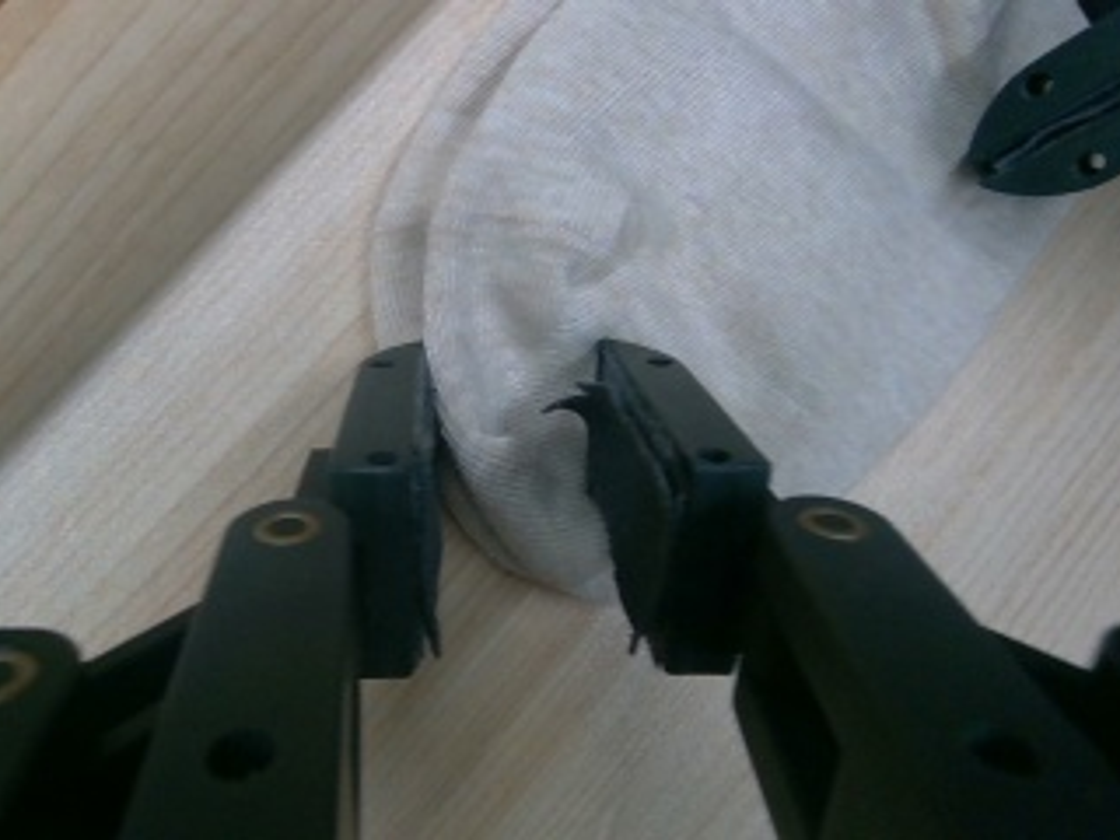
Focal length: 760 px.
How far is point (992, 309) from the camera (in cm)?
12.0
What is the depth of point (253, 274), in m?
0.109
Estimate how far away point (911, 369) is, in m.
0.115
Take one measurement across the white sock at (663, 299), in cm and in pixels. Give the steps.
Physical size ≈ 9.9 cm
Edge pixels: (376, 299), (1002, 299)
Size in the image = 1002 − 376 = 626 px
